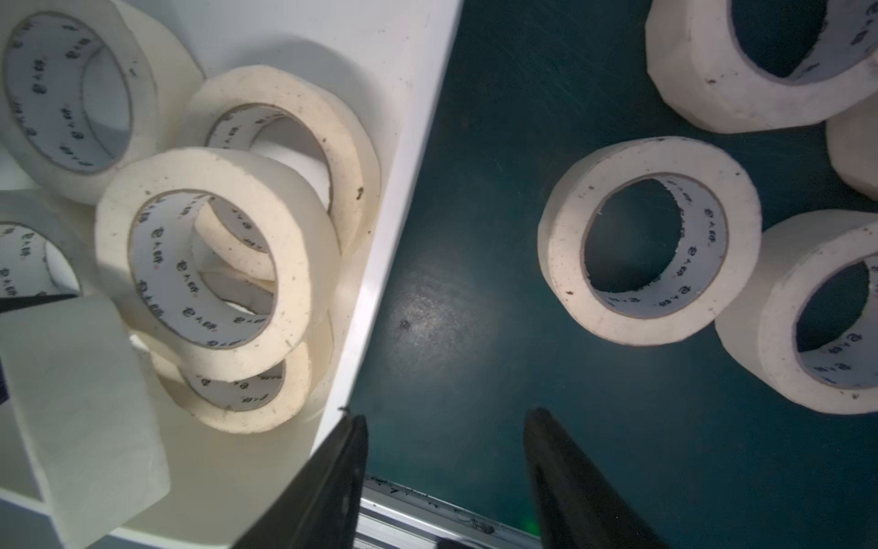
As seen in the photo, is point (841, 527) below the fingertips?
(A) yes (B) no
A
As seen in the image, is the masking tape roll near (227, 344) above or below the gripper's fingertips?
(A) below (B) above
B
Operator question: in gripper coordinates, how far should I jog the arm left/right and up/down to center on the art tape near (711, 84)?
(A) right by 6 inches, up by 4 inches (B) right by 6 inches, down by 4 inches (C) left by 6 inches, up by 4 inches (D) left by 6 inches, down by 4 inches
A
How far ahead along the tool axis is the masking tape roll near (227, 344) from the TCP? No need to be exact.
3 inches
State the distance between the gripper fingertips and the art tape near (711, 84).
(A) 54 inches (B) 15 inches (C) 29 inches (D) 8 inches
D
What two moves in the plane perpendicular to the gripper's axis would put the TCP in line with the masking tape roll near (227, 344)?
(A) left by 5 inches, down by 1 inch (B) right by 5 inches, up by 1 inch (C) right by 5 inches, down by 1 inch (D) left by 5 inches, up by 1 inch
A
